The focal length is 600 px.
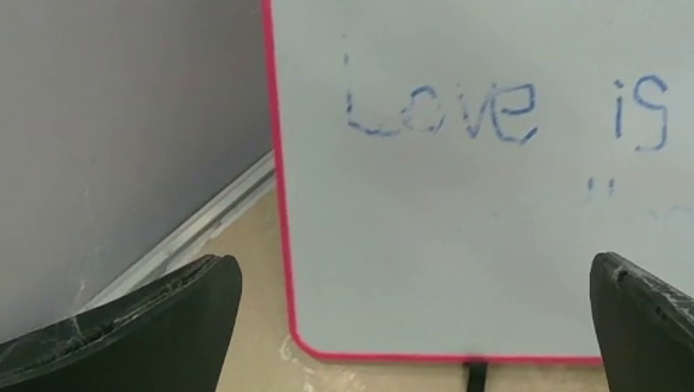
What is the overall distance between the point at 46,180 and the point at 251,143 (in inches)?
6.73

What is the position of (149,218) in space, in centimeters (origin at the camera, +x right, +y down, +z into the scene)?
(-15.7, 1.8, 51.5)

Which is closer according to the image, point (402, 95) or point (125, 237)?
point (402, 95)

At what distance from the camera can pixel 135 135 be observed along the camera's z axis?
438 millimetres

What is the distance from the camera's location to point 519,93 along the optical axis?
0.350 m

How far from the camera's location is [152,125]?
442 millimetres

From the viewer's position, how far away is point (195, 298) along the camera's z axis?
12.7cm

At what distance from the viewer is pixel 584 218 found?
37.2 centimetres

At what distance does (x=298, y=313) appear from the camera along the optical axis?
434mm

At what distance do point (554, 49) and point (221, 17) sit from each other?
8.76 inches

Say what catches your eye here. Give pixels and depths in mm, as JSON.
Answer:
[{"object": "whiteboard", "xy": [623, 106], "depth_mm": 341}]

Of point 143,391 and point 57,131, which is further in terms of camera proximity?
point 57,131

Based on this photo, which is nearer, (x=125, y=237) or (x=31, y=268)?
(x=31, y=268)

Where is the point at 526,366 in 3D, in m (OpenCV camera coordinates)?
(0.136, 0.129, 0.443)

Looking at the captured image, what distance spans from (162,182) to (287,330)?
0.151 m

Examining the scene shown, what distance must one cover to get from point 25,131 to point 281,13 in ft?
0.530

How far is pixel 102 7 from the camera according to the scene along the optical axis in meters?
0.346

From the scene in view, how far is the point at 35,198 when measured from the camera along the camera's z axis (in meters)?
0.416
